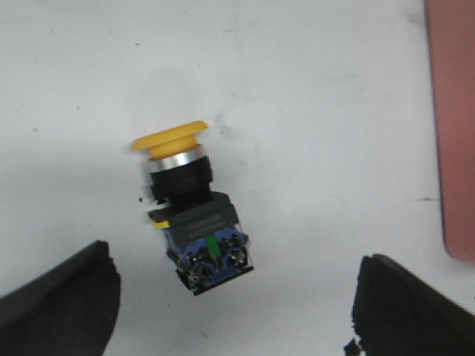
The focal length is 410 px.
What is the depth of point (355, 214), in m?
0.26
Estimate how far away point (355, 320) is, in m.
0.12
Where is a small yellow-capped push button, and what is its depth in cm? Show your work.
Position in the image: (166, 143)
Edges: (167, 129), (175, 154)
Apparent size = sqrt((175 - 167)^2 + (154 - 129)^2) = 26 px
Real size ≈ 1.2 cm
Distance from the camera = focal length * real size / apparent size = 410 * 1.2 / 26 = 18.9 cm
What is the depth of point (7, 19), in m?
0.20
